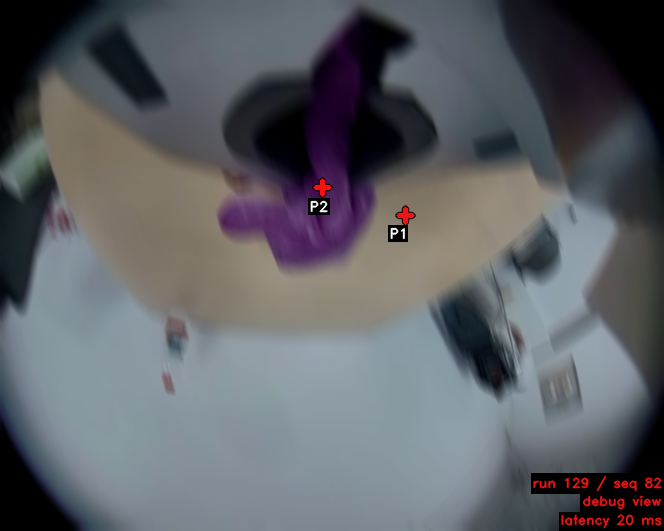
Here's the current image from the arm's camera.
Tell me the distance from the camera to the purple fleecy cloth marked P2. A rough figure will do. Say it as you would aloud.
nine centimetres

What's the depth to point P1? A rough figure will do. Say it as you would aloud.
twenty centimetres

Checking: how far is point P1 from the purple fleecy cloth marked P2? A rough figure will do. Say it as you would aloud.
sixteen centimetres

